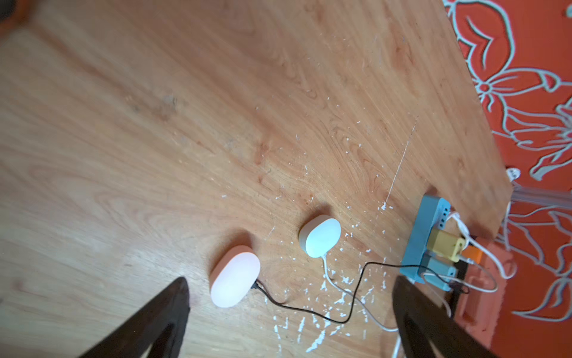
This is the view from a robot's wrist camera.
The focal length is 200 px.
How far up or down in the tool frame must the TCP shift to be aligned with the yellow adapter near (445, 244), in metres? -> 0.177 down
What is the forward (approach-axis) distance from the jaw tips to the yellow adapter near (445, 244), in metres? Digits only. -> 0.201
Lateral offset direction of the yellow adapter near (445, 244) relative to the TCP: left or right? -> right
